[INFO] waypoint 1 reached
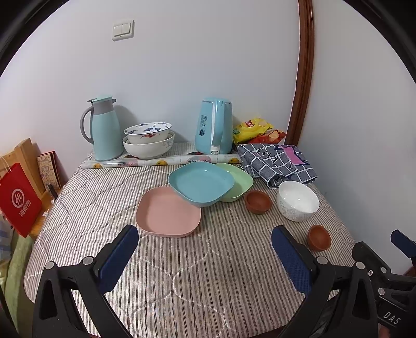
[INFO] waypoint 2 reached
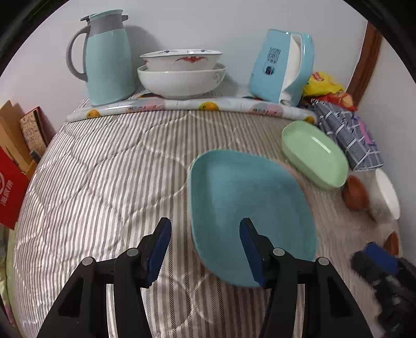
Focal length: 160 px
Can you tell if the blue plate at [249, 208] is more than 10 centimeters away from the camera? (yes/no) Yes.
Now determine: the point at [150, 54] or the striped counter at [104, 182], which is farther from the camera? The point at [150, 54].
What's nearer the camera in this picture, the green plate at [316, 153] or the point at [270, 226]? The point at [270, 226], by the look of it.
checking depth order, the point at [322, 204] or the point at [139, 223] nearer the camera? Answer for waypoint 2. The point at [139, 223] is nearer.
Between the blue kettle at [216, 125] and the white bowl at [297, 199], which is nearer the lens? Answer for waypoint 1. The closer one is the white bowl.
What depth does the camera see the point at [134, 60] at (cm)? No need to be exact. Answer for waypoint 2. Looks like 32 centimeters.
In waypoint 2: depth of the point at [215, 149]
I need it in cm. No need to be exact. The depth is 24 centimeters.
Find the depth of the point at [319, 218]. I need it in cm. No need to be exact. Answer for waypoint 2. Maybe 19 centimeters.
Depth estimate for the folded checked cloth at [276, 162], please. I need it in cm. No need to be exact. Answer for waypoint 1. Looks like 52 centimeters.
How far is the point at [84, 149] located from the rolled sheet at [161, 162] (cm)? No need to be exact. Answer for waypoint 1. I'd say 47 centimeters.
